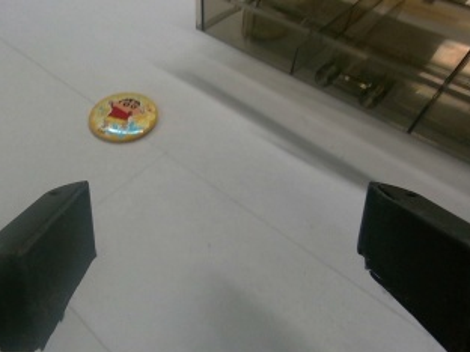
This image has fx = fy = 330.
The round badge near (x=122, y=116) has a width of 0.042 metres.
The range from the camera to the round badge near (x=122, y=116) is 0.207 metres.
